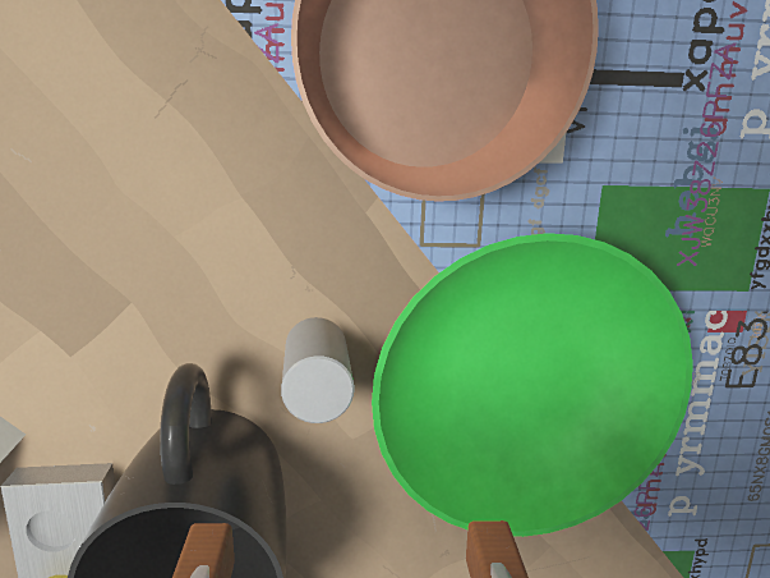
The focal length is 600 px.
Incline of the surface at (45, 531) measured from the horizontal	0°
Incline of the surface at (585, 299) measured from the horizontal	31°
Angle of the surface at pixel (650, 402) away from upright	41°
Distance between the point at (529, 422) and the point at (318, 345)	12.0cm
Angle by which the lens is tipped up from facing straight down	16°
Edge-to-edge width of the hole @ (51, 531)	2.2cm
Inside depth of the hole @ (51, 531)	0.4cm
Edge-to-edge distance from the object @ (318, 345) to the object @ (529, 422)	1.0cm
